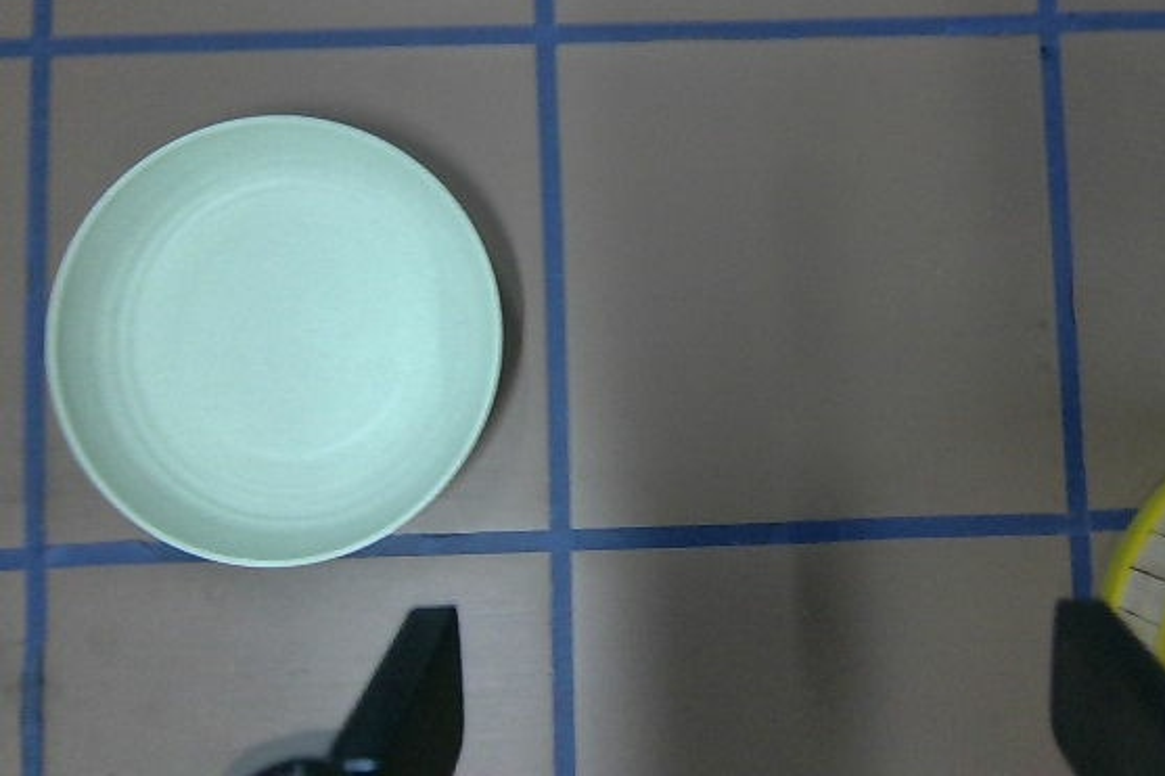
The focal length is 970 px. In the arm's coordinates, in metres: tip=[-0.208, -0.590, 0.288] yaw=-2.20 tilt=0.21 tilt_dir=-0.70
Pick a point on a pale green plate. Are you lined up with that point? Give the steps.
Pale green plate: pixel (277, 316)
Where the gripper would land: (693, 462)
Gap right in the picture ~ -0.195 m
Gap up in the picture ~ 0.069 m
Picture right, in the arm's axes = (cos(yaw), sin(yaw)) = (cos(-2.20), sin(-2.20)) = (-0.589, -0.808)
Picture up, in the arm's axes = (-sin(yaw), cos(yaw)) = (0.808, -0.589)
Move = gap right * picture right + gap up * picture up = -0.195 * (-0.589, -0.808) + 0.069 * (0.808, -0.589) = (0.171, 0.117) m
New position = tip + move = (-0.208, -0.590) + (0.171, 0.117) = (-0.037, -0.473) m
Distance to move = sqrt(0.171**2 + 0.117**2) = 0.207 m
Lined up (within 0.02 m)? 0.207 >= 0.02, so no
